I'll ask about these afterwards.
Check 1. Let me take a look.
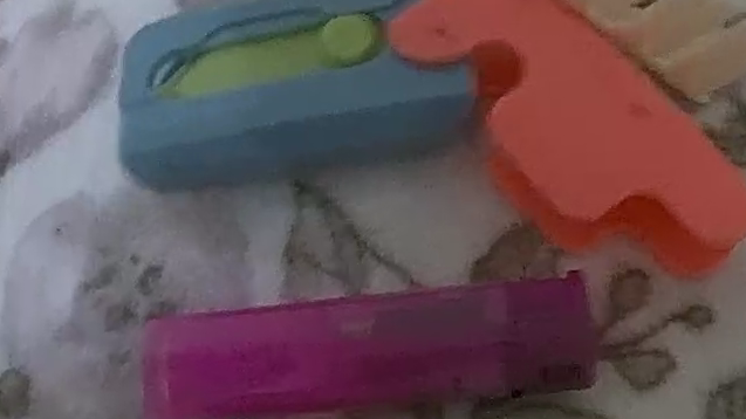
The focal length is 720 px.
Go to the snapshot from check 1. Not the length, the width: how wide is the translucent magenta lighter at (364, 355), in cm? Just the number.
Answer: 2.0
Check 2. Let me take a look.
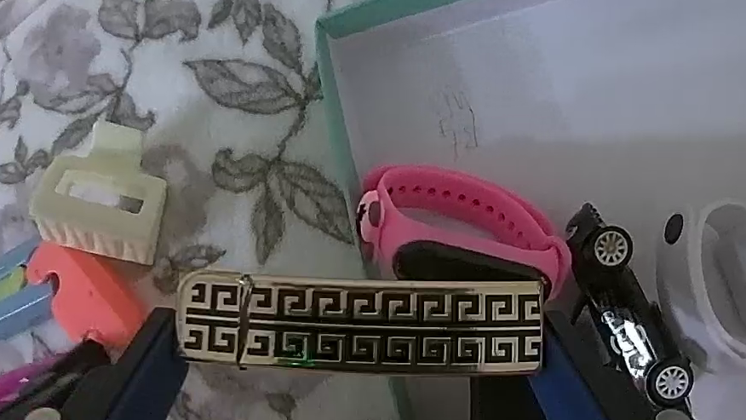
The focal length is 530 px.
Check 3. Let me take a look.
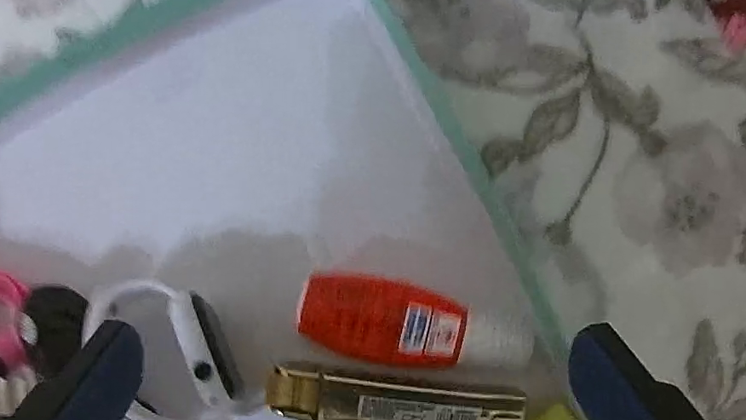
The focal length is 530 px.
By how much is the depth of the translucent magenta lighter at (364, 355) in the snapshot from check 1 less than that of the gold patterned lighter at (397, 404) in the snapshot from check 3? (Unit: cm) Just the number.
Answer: 2.9
